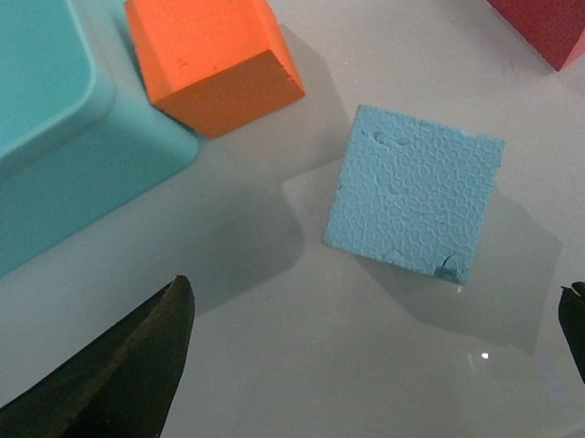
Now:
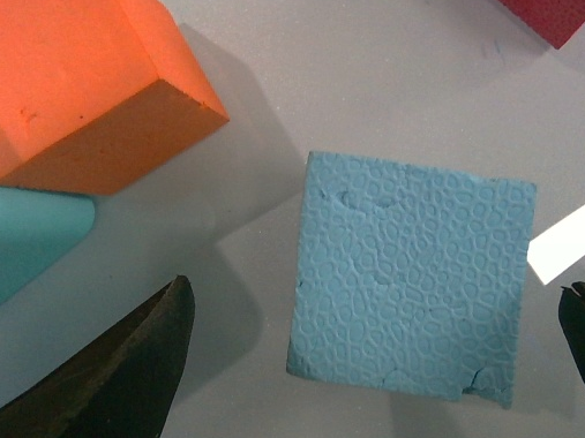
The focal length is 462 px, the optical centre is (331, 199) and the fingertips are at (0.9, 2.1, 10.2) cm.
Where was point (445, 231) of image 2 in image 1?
[440, 164]
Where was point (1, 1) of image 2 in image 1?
out of view
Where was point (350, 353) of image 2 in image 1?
[365, 235]
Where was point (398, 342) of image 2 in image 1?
[397, 232]
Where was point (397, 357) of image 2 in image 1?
[395, 242]
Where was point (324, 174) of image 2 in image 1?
[366, 120]
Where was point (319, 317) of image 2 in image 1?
[348, 210]
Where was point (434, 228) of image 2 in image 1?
[432, 162]
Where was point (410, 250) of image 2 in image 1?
[414, 174]
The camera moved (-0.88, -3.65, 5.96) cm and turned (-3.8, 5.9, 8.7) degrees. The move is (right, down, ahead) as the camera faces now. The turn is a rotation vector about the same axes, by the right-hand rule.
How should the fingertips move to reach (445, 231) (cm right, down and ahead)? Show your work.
Match in image 1: (440, 164)
Lens distortion: small
Without the rotation = (440, 164) rotated by (3.8, -5.9, -8.7) degrees = (383, 122)
Shift in y = 122 - 231 = -109 px
Pixels from centre = 122 - 199 = -77 px
Depth = (focal length * move down - pixels from centre * move ahead) / shift = (462 * (-3.65) - (-77) * 5.96) / (-109) = (-1686.3 - (-458.92)) / (-109) = -1227.38 / (-109) = 11.3 cm
Right of the camera = (x - centre x) * depth / focal length = (445 - 331) * 11.3 / 462 = 2.8 cm
Down from the camera = (y - centre y) * depth / focal length = (231 - 199) * 11.3 / 462 = 0.8 cm
Offset = (right, down, depth) - fingertips = (2.8, 0.8, 11.3) - (0.9, 2.1, 10.2) = (1.9, -1.3, 1.1) cm
Between the fingers? no
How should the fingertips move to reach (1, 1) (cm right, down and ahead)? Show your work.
Match in image 1: out of view, so can't triangulate
Depth by eye ≈ 13.6 cm
Right of the camera = (x - centre x) * depth / focal length = (1 - 331) * 13.6 / 462 = -9.7 cm
Down from the camera = (y - centre y) * depth / focal length = (1 - 199) * 13.6 / 462 = -5.8 cm
Offset = (right, down, depth) - fingertips = (-9.7, -5.8, 13.6) - (0.9, 2.1, 10.2) = (-10.6, -7.9, 3.4) cm
Between the fingers? no
